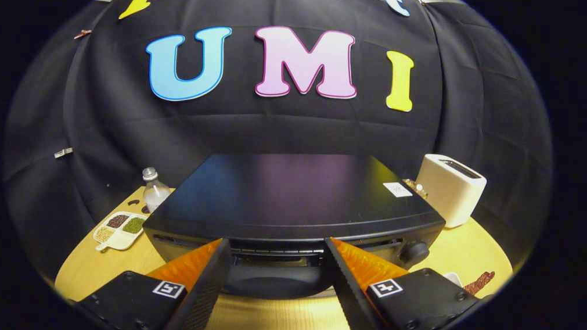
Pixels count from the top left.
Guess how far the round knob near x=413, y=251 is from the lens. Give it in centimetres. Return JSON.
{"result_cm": 16.1}
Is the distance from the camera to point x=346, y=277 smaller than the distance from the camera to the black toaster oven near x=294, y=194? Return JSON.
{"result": true}
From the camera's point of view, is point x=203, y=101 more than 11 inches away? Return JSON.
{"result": true}
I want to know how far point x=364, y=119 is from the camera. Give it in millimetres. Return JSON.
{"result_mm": 666}
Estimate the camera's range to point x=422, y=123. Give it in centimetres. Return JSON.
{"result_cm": 72.4}
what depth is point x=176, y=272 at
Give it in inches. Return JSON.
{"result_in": 3.0}
